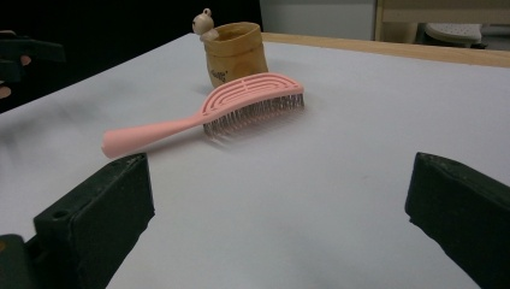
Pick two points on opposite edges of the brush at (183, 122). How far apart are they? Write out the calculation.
Actual size ~ 21.5 cm
Edges: (102, 151), (298, 83)
Apparent size = sqrt((298 - 102)**2 + (151 - 83)**2) = 207 px
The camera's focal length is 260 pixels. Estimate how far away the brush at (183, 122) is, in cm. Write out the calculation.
Distance = focal length * actual size / apparent size = 260 * 21.5 / 207 = 27.0 cm
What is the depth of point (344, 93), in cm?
30.7
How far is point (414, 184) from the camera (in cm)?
7.3
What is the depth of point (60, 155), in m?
0.324
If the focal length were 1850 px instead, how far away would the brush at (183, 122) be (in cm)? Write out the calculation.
Distance = focal length * actual size / apparent size = 1850 * 21.5 / 207 = 192.1 cm
